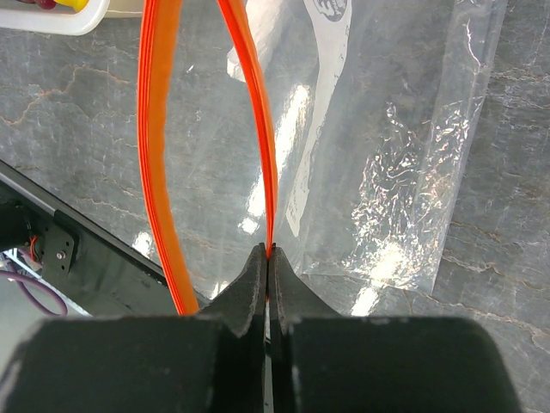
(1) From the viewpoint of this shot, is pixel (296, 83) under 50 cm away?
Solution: yep
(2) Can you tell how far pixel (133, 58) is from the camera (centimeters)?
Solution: 35.0
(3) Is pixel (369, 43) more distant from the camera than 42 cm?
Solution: nope
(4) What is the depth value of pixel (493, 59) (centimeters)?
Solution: 24.1
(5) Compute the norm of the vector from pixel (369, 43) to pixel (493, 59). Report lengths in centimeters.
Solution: 9.1
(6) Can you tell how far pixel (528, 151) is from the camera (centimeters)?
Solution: 24.7
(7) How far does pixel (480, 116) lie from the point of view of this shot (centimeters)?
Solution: 25.2
